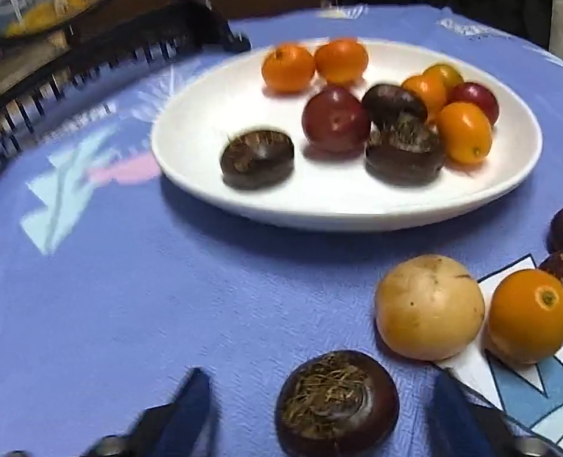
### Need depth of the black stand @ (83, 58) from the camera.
Its depth is about 0.349 m.

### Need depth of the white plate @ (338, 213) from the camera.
Its depth is about 0.138 m.

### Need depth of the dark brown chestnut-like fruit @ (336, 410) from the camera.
Its depth is about 0.097 m.

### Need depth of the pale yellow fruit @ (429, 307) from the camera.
Its depth is about 0.110 m.

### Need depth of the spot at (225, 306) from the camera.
Its depth is about 0.155 m.

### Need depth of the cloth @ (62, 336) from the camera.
Its depth is about 0.157 m.

